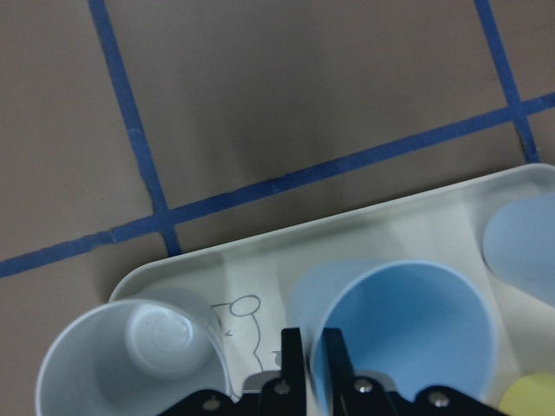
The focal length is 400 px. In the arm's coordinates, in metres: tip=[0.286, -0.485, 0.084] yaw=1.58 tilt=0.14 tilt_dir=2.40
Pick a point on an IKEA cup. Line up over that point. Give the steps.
IKEA cup: pixel (408, 339)
Where the gripper would land: (292, 313)
Offset right in the image ~ 0.058 m
Offset up in the image ~ -0.011 m
Image right, in the arm's axes = (cos(yaw), sin(yaw)) = (cos(1.58), sin(1.58)) = (-0.009, 1.000)
Image up, in the arm's axes = (-sin(yaw), cos(yaw)) = (-1.000, -0.009)
Move = offset right * image right + offset up * image up = 0.058 * (-0.009, 1.000) + (-0.011) * (-1.000, -0.009) = (0.010, 0.058) m
New position = tip + move = (0.286, -0.485) + (0.010, 0.058) = (0.296, -0.427) m
Distance to move = sqrt(0.010**2 + 0.058**2) = 0.059 m
Lined up to begin with (within 0.02 m)? 0.059 >= 0.02, so no
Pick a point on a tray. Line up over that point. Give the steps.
Tray: pixel (347, 227)
Where the gripper would land: (292, 313)
Offset right in the image ~ 0.036 m
Offset up in the image ~ 0.046 m
Image right, in the arm's axes = (cos(yaw), sin(yaw)) = (cos(1.58), sin(1.58)) = (-0.009, 1.000)
Image up, in the arm's axes = (-sin(yaw), cos(yaw)) = (-1.000, -0.009)
Move = offset right * image right + offset up * image up = 0.036 * (-0.009, 1.000) + 0.046 * (-1.000, -0.009) = (-0.046, 0.036) m
New position = tip + move = (0.286, -0.485) + (-0.046, 0.036) = (0.240, -0.449) m
Distance to move = sqrt((-0.046)**2 + 0.036**2) = 0.058 m
Lined up to begin with (within 0.02 m)? 0.058 >= 0.02, so no
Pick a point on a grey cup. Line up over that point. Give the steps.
Grey cup: pixel (131, 365)
Where the gripper would land: (292, 313)
Offset right in the image ~ -0.088 m
Offset up in the image ~ -0.027 m
Image right, in the arm's axes = (cos(yaw), sin(yaw)) = (cos(1.58), sin(1.58)) = (-0.009, 1.000)
Image up, in the arm's axes = (-sin(yaw), cos(yaw)) = (-1.000, -0.009)
Move = offset right * image right + offset up * image up = -0.088 * (-0.009, 1.000) + (-0.027) * (-1.000, -0.009) = (0.028, -0.088) m
New position = tip + move = (0.286, -0.485) + (0.028, -0.088) = (0.314, -0.573) m
Distance to move = sqrt(0.028**2 + (-0.088)**2) = 0.092 m
Lined up to begin with (within 0.02 m)? 0.092 >= 0.02, so no
